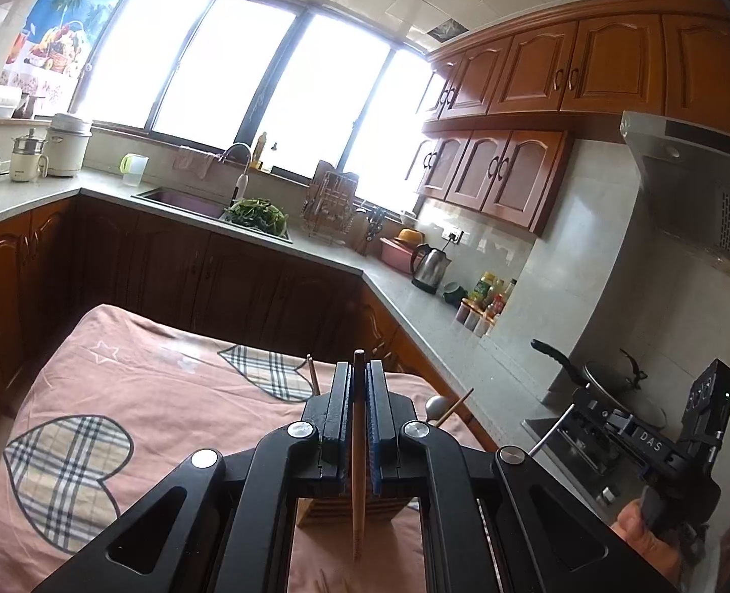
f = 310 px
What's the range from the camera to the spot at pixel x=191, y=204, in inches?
Looks like 55.2 inches.
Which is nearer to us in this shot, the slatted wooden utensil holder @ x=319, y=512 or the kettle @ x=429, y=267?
That's the slatted wooden utensil holder.
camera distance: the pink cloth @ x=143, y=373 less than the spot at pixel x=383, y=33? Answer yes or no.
yes
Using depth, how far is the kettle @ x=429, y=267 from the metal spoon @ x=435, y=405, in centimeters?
Approximately 128.6 centimeters.
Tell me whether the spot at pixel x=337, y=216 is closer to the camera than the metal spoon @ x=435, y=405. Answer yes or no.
no
